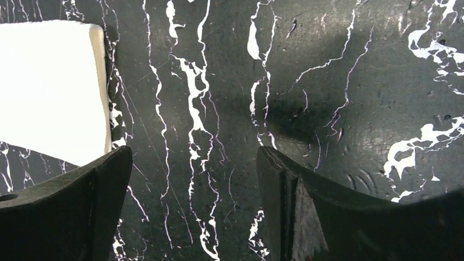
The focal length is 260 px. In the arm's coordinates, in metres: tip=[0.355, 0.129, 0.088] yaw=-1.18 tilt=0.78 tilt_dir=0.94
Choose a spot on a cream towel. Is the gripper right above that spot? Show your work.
Cream towel: pixel (30, 94)
Spot straight below the gripper: (237, 123)
Offset right in the image ≈ -0.261 m
Offset up in the image ≈ 0.009 m
Image right, in the arm's axes = (cos(yaw), sin(yaw)) = (cos(-1.18), sin(-1.18)) = (0.381, -0.925)
Image up, in the arm's axes = (-sin(yaw), cos(yaw)) = (0.925, 0.381)
Move = offset right × image right + offset up × image up = -0.261 × (0.381, -0.925) + 0.009 × (0.925, 0.381) = (-0.091, 0.245) m
Target = tip + move = (0.355, 0.129) + (-0.091, 0.245) = (0.264, 0.374) m
Length of the move = √((-0.091)² + 0.245²) = 0.261 m
Lined up (within 0.02 m)? 0.261 ≥ 0.02, so no
